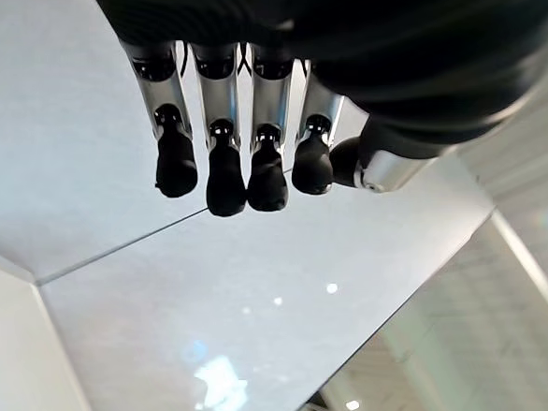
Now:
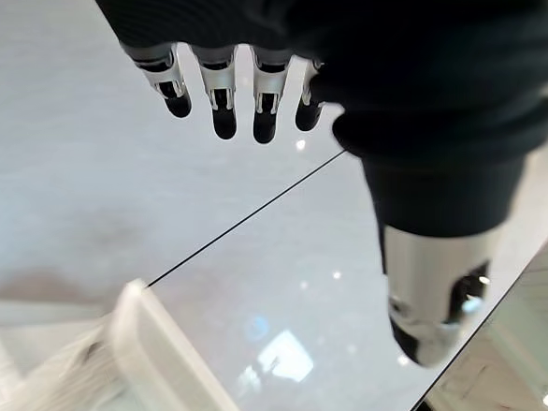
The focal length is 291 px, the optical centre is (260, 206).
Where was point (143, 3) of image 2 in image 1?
on the gripper
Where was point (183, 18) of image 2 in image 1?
on the gripper
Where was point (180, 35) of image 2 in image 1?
on the gripper
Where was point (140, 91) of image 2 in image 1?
[111, 80]
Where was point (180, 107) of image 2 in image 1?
moved
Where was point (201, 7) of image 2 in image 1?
on the gripper
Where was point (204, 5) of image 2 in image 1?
on the gripper
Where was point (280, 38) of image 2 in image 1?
on the gripper
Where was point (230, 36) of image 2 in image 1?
on the gripper
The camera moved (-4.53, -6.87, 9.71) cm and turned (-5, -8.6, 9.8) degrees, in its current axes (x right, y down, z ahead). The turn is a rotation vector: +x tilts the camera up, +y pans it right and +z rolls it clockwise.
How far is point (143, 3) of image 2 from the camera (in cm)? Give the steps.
In image 1: it moves with the camera, so can't triangulate
Depth ≈ 6.4 cm
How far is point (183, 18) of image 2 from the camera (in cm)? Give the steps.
In image 1: it moves with the camera, so can't triangulate
Depth ≈ 6.6 cm
